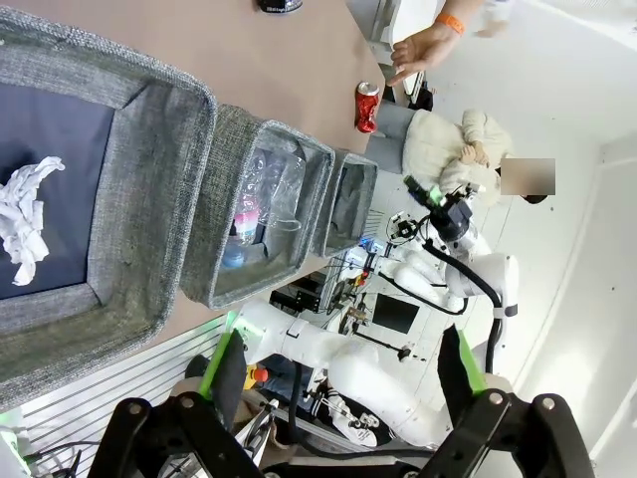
- Along the viewing direction, how far away is the spot at (x=133, y=66)? Reply in plain English.
- 0.189 metres.
- Could you estimate how far the spot at (x=304, y=185) is from the camera? Reply in plain English.
- Depth: 0.614 metres.
- What depth does the camera see the spot at (x=605, y=205) at? Reply in plain English.
- About 2.623 metres from the camera.
- Figure out whether the spot at (x=41, y=150) or the spot at (x=58, y=242) is nearer the camera. Reply in plain English.
- The spot at (x=41, y=150), it seems.
- Please compute the straight-line distance between the spot at (x=304, y=185) and the spot at (x=41, y=150). Reply in plain English.
- Looks like 0.449 metres.
- I want the one farther from the camera, the spot at (x=218, y=58) or the spot at (x=18, y=305). Reply in plain English.
- It's the spot at (x=218, y=58).
